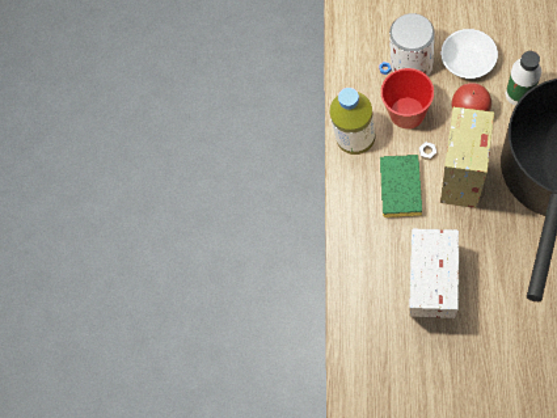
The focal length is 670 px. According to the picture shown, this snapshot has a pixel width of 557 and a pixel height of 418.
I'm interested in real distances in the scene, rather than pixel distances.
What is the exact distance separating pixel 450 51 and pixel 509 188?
272 millimetres

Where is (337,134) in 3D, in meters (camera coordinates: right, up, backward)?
(0.096, 0.121, -1.079)

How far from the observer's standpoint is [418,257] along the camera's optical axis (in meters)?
0.974

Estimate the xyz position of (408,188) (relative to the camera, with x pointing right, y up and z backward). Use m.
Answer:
(0.210, 0.034, -1.067)

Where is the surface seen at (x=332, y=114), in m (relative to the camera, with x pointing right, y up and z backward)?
(0.084, 0.148, -1.042)

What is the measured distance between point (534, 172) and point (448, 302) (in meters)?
0.285

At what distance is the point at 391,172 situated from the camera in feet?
3.545

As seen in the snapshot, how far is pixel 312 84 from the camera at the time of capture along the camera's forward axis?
81.18 inches

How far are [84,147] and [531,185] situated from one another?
1.517 meters

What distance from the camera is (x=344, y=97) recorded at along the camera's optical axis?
3.291ft

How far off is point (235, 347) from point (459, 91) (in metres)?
1.046

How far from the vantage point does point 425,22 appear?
1061mm

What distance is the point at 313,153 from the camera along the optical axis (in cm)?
198.8

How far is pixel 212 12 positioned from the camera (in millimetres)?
2209

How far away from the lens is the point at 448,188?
100.0cm

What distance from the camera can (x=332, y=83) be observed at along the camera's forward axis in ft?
3.871
